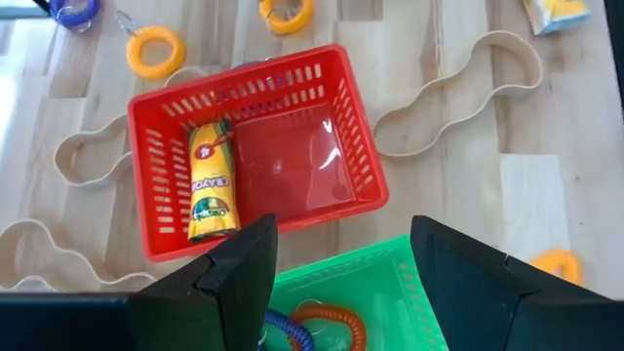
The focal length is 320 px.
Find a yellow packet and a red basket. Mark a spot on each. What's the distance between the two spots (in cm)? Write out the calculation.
Yellow packet: pixel (213, 205), depth ≈ 20.8 cm
Red basket: pixel (310, 179), depth ≈ 24.8 cm
Difference across the image ≈ 6.6 cm
Depth difference = 24.8 - 20.8 = 4.0 cm
Distance = √(difference across the image² + depth difference²) = √(6.6² + 4.0²) = 7.7 cm
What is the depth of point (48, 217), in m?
0.261
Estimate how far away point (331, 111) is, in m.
0.257
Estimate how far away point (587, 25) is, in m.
0.258
